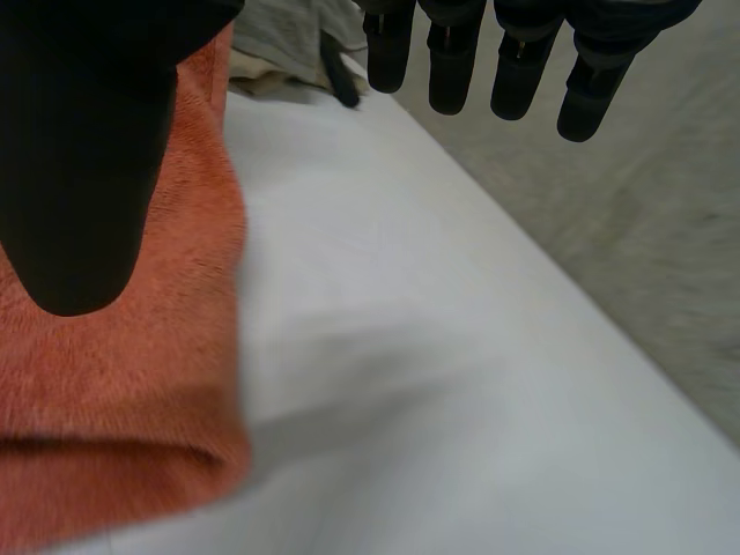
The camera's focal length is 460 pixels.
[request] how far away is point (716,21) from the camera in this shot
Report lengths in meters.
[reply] approx. 0.452 meters
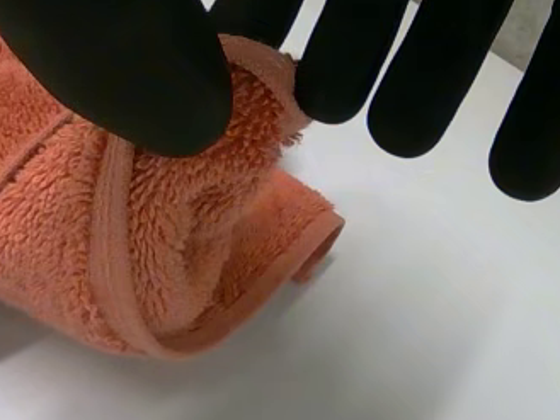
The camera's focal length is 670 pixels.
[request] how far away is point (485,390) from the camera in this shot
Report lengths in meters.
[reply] approx. 0.259 meters
